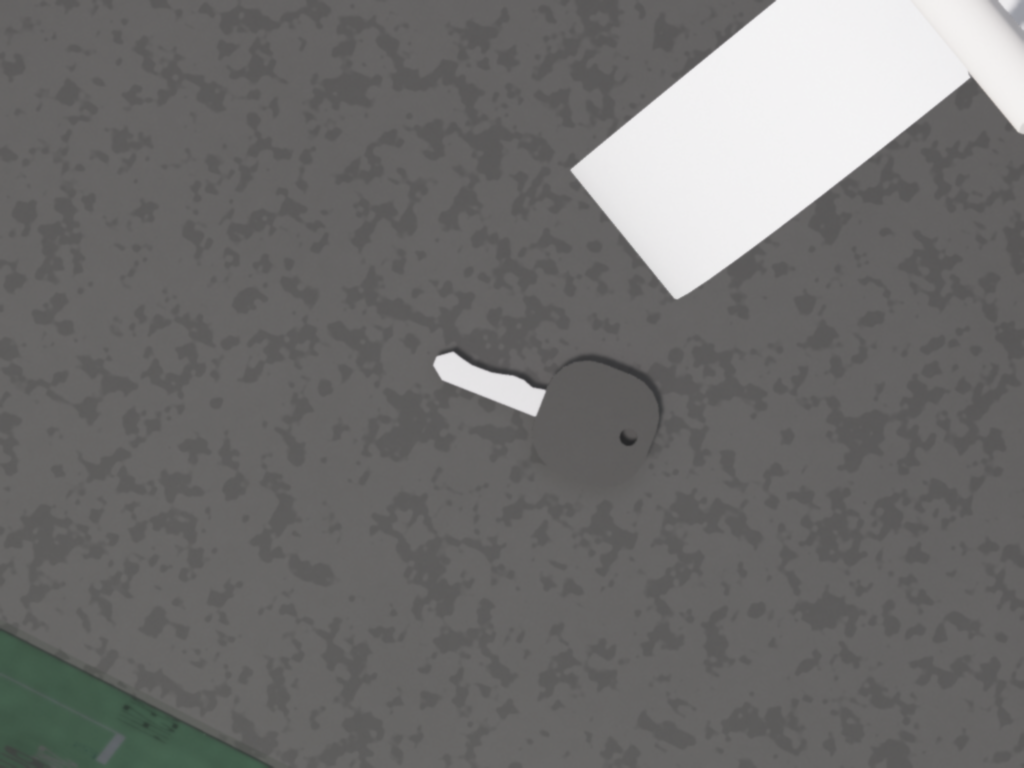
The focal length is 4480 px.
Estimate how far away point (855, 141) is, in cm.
59.9
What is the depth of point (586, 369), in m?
1.004
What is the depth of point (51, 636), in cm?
101.0
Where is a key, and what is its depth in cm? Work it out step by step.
Position in the image: (574, 415)
Edges: (436, 360), (650, 445)
Size in pixels = sqrt((650 - 436)**2 + (445 - 360)**2) = 230 px
Real size ~ 5.2 cm
Distance = focal length * real size / size in pixels = 4480 * 5.2 / 230 = 101.3 cm
